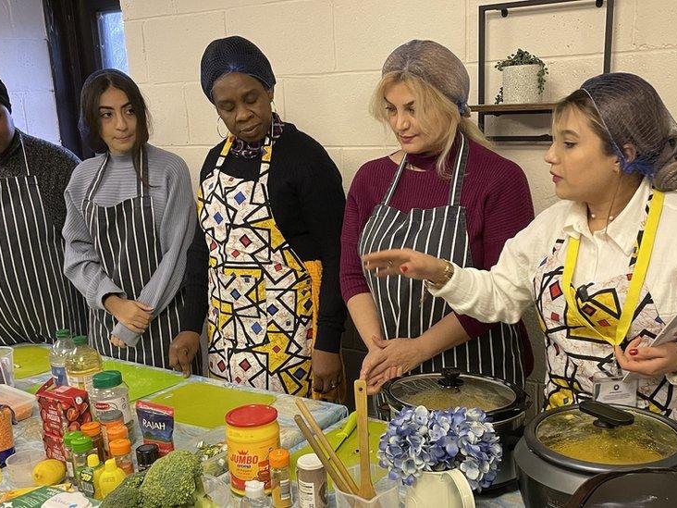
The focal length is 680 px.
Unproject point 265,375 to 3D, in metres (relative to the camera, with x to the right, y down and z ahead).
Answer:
(-0.22, 0.36, 2.01)

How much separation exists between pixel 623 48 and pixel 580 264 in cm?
79

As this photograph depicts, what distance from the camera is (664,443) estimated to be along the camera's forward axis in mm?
989

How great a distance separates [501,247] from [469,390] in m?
0.47

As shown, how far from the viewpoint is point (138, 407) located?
1.37 m

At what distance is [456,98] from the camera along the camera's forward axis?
1651 mm

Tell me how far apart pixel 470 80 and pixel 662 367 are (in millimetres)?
1115

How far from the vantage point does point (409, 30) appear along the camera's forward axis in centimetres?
214

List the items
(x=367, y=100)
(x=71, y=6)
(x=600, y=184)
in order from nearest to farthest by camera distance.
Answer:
(x=600, y=184), (x=367, y=100), (x=71, y=6)

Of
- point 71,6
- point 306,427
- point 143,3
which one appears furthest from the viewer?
point 71,6

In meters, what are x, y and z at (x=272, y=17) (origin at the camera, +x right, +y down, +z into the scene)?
(-0.24, -0.85, 2.43)

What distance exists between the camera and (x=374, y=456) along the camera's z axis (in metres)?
1.33

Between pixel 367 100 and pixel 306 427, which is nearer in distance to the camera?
pixel 306 427

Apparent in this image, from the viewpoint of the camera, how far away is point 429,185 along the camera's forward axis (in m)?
1.70

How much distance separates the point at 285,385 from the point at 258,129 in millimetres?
756

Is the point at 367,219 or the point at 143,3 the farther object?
the point at 143,3

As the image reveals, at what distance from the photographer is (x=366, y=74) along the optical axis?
89.1 inches

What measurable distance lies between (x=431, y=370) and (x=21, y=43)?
265 centimetres

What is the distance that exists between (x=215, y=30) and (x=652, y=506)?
2277mm

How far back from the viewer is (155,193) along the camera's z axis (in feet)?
7.08

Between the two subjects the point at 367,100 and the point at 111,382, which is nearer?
the point at 111,382

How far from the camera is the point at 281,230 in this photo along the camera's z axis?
197 cm

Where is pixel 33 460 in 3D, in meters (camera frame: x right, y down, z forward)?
(-0.61, 0.42, 1.36)
